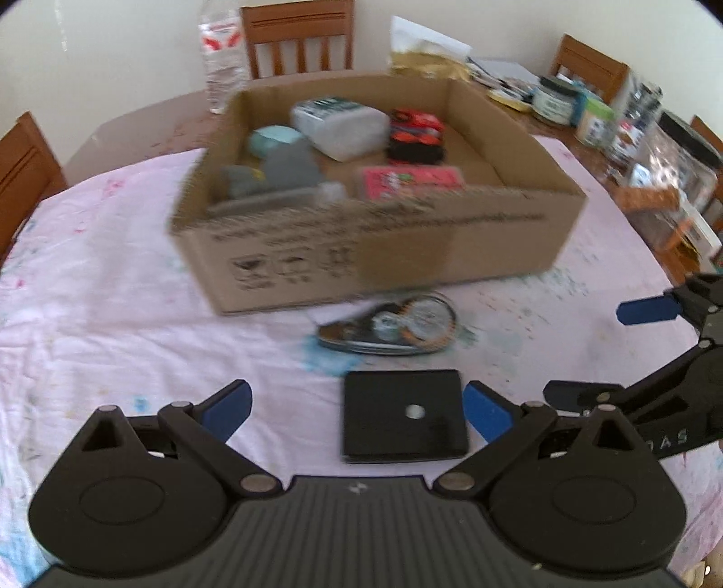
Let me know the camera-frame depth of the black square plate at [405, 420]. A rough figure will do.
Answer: about 17 cm
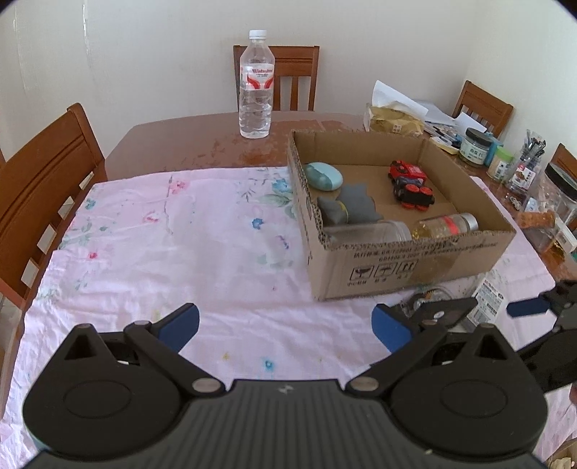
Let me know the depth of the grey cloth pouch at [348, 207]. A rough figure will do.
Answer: about 28 cm
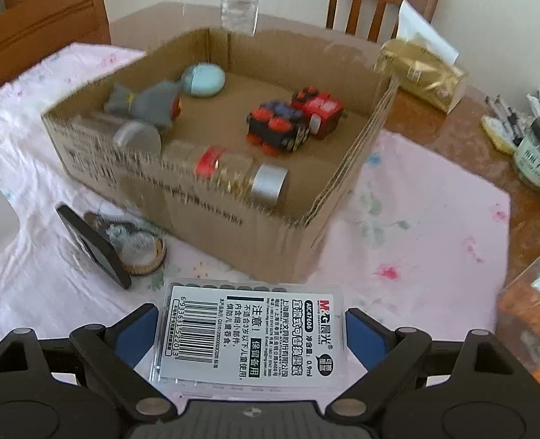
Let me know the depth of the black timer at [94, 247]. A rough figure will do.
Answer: about 20 cm
